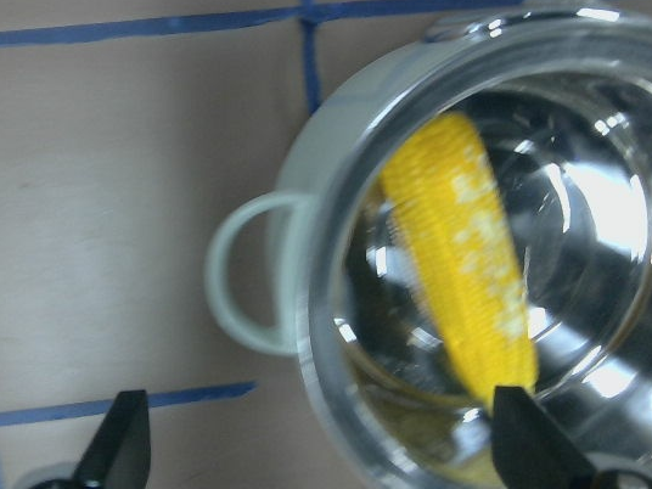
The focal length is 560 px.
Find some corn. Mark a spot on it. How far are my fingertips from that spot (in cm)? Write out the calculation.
Where the fingertips would meet: at (315, 401), depth ≈ 16.0 cm
Corn: at (437, 179), depth ≈ 26.4 cm
Forward = object depth − fingertip depth = 26.4 − 16.0 = 10.4 cm
Right of the fingertips ≈ 6.5 cm
Down from the fingertips ≈ -6.7 cm
Distance = √(forward² + right² + down²) = √(10.4² + 6.5² + (-6.7)²) = 14.0 cm
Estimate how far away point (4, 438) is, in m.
0.372
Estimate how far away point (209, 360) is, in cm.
37.2
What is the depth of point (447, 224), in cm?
26.8
